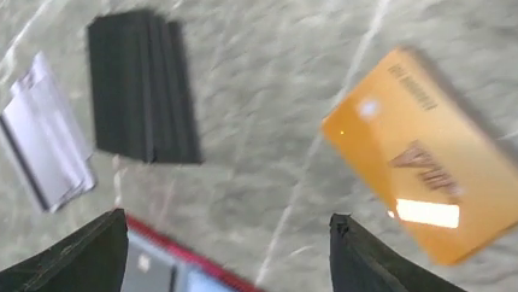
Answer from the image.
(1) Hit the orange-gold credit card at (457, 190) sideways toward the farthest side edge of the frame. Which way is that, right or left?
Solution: left
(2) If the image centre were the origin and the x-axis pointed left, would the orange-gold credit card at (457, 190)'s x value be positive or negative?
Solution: negative
